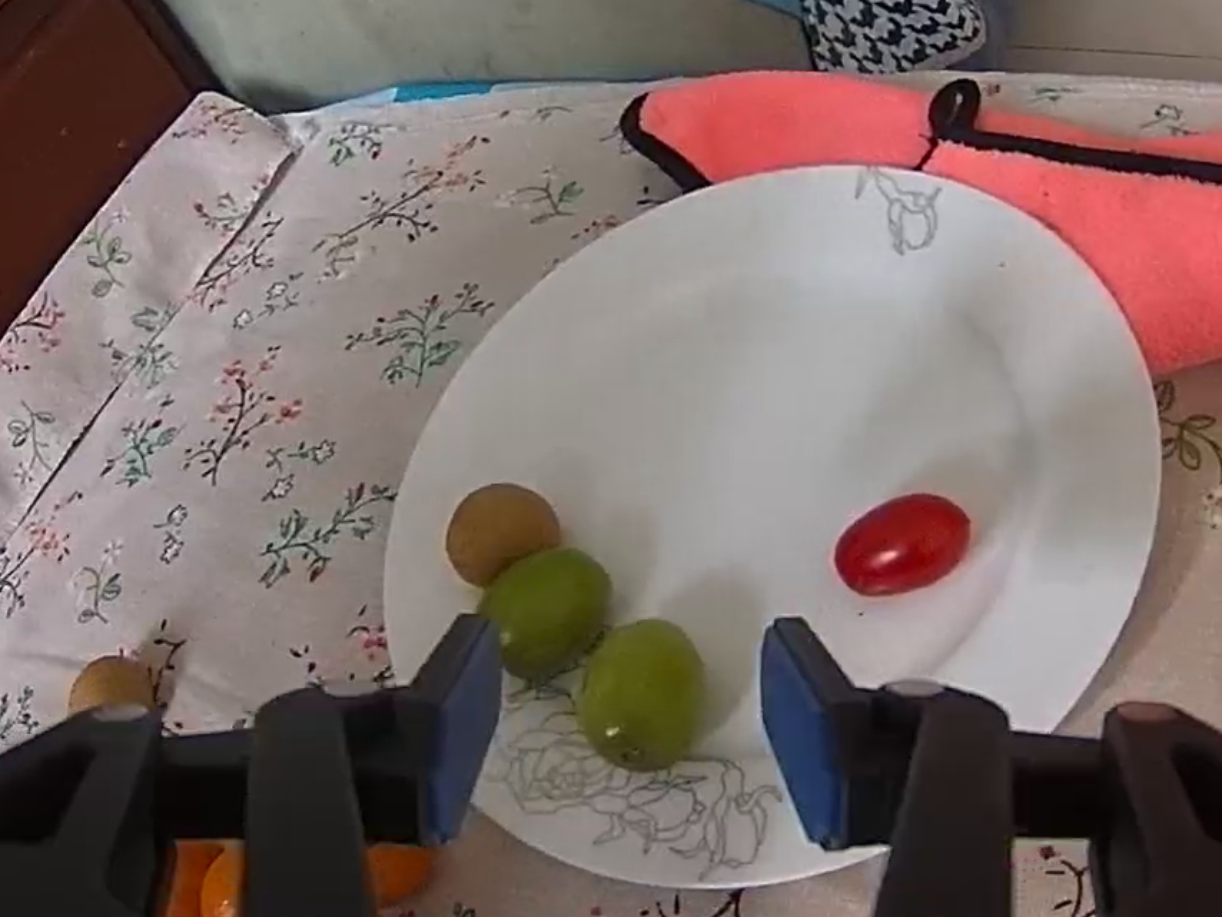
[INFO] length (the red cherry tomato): 1.2 inches
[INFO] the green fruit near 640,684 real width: 1.0 inches
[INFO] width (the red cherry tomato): 0.8 inches
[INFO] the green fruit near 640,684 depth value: 8.7 inches
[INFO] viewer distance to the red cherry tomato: 8.8 inches
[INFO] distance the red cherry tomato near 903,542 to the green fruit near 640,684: 2.5 inches
